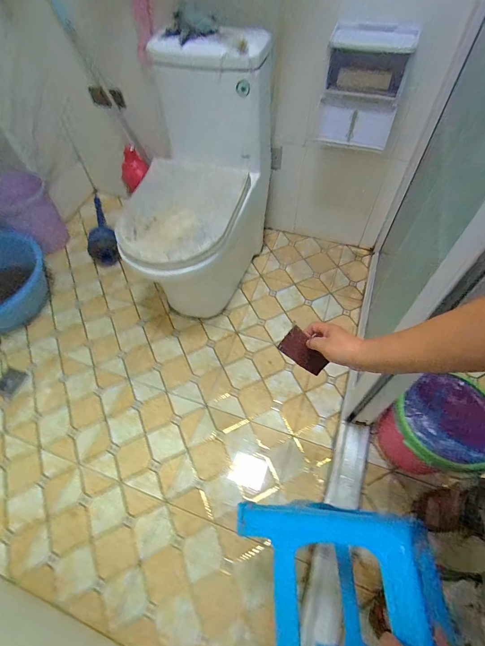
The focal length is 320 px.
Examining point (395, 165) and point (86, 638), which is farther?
point (395, 165)

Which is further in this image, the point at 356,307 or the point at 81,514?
the point at 356,307

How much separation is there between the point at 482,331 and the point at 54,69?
5.671 ft

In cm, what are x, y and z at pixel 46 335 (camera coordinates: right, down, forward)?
(-78.5, 4.9, 127.6)

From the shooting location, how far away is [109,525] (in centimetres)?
90.1

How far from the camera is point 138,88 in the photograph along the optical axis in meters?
1.28

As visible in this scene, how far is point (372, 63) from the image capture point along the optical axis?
2.953 feet

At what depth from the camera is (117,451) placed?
101.6cm

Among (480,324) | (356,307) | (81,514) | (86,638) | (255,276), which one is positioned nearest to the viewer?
(480,324)

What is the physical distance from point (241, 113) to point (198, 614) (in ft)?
4.93

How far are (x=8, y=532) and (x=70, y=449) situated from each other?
0.812ft

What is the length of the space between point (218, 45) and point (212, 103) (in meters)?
0.23

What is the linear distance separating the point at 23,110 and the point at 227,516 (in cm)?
175.6

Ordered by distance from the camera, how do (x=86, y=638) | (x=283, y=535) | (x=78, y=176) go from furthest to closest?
(x=78, y=176) > (x=86, y=638) > (x=283, y=535)

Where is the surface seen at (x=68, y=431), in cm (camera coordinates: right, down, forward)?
(-57.9, 36.1, 106.2)

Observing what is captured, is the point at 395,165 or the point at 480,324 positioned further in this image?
the point at 395,165

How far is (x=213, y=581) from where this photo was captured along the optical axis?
2.719 feet

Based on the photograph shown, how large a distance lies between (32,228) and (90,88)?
645 millimetres

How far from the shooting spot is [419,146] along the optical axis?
1059 millimetres

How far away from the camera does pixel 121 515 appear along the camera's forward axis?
91.6 cm

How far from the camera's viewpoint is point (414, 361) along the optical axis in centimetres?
43.1

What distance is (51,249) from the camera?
4.822 feet

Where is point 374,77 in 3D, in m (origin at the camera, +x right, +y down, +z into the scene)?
(0.405, -0.750, 0.974)
